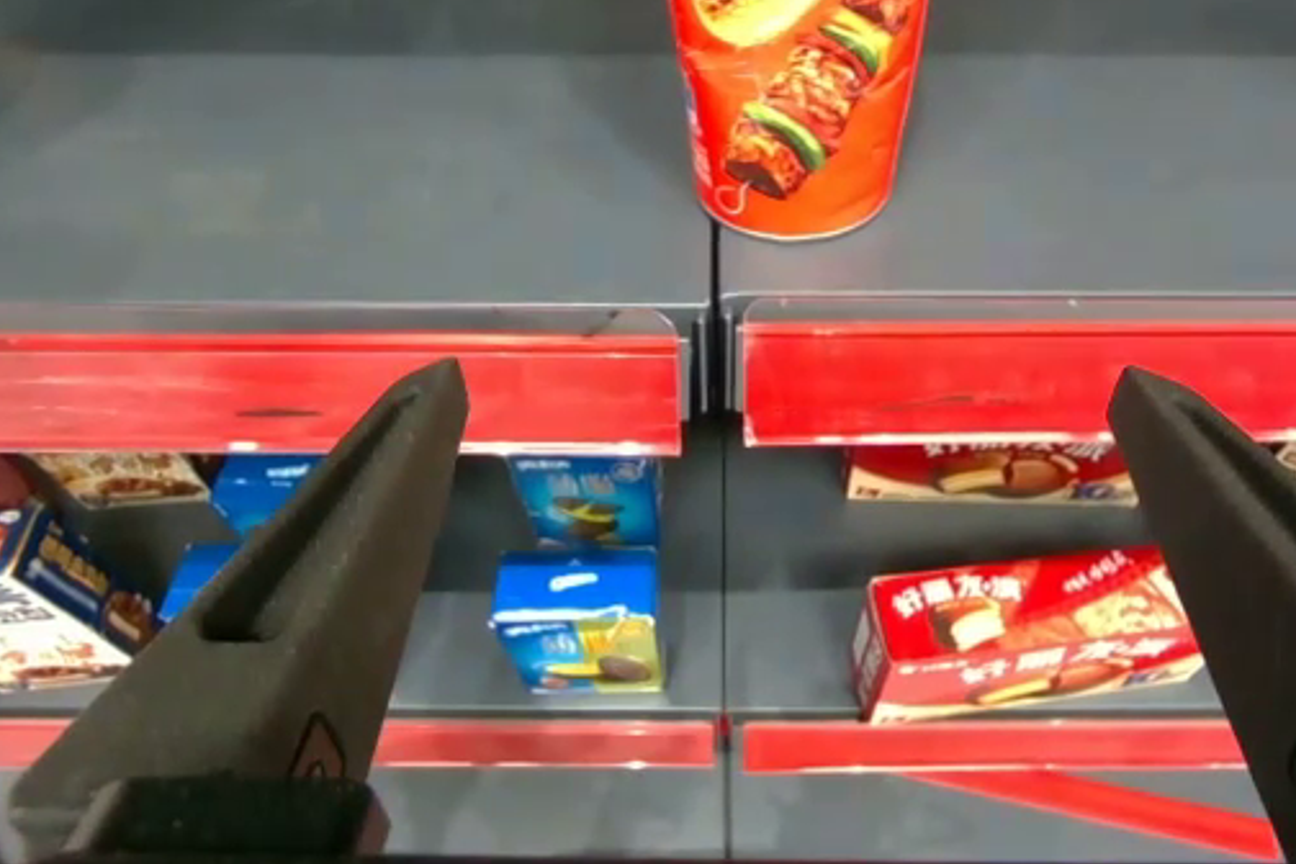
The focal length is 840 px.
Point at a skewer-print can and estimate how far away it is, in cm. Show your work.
Position in the image: (801, 83)
Edges: (693, 97), (909, 97)
Apparent size = 909 - 693 = 216 px
True size ≈ 6.6 cm
Distance from the camera = focal length * true size / apparent size = 840 * 6.6 / 216 = 25.7 cm
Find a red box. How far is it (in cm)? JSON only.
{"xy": [1035, 636], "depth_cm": 49.0}
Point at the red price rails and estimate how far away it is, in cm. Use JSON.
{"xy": [302, 376], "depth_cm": 26.5}
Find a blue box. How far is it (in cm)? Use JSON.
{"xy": [569, 626], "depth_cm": 47.5}
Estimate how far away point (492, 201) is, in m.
0.294
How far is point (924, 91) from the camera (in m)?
0.332
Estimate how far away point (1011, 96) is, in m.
0.328
